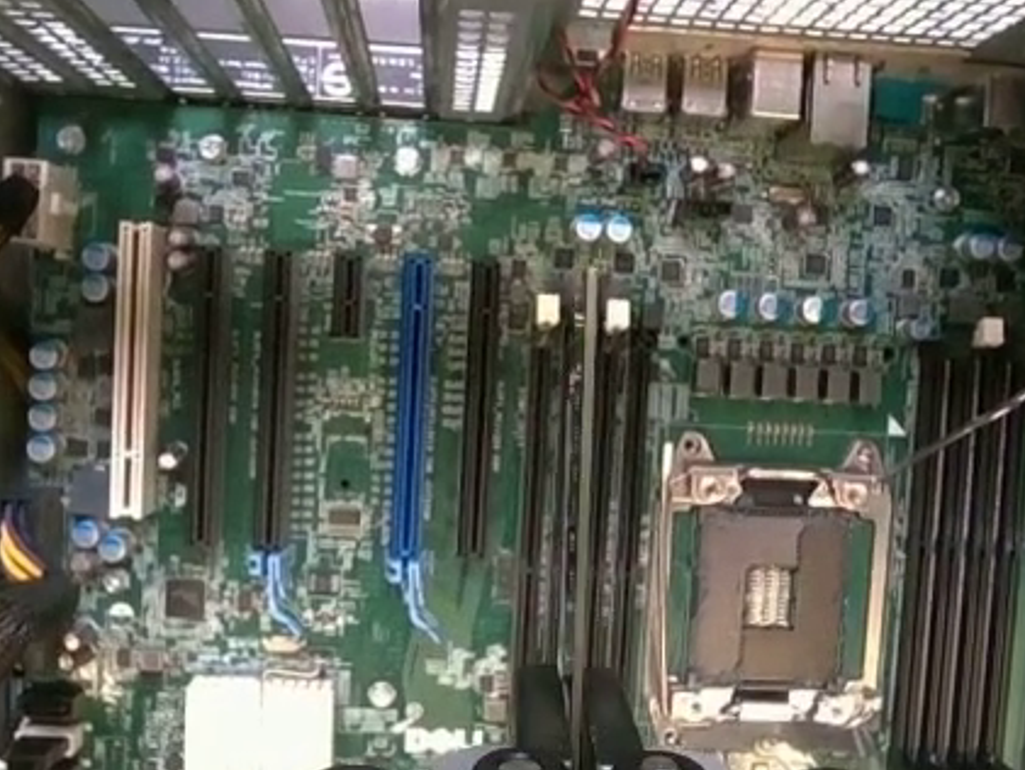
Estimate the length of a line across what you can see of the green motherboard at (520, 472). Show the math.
True size: about 26.9 cm
Endpoints: (33, 484), (895, 464)
Size in the image = sqrt((895 - 33)^2 + (484 - 464)^2) = 862 px
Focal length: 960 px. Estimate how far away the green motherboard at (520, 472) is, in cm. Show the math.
Distance = focal length * true size / size in the image = 960 * 26.9 / 862 = 30.0 cm
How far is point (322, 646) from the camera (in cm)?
29.9
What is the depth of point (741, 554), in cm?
30.3
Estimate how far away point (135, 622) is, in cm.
29.5
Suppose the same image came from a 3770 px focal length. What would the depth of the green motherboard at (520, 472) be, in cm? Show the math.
Distance = focal length * true size / size in the image = 3770 * 26.9 / 862 = 117.6 cm
